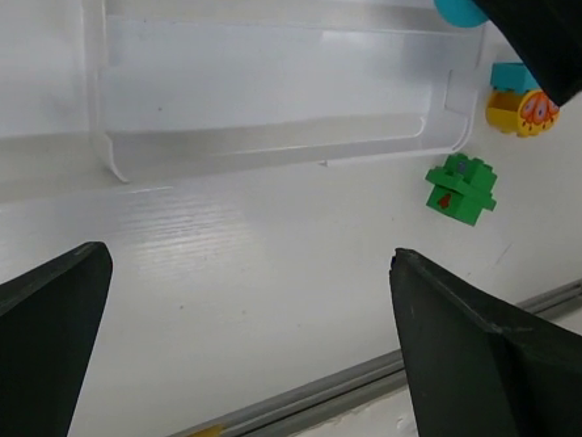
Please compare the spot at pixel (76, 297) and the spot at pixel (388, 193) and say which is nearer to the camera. the spot at pixel (76, 297)
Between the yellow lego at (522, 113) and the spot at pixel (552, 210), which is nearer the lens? the yellow lego at (522, 113)
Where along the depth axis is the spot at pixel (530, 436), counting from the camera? ~7.3cm
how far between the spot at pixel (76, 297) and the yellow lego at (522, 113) ~41.2cm
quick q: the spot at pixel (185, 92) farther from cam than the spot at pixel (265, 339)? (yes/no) no
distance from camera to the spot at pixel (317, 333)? ~42.7cm
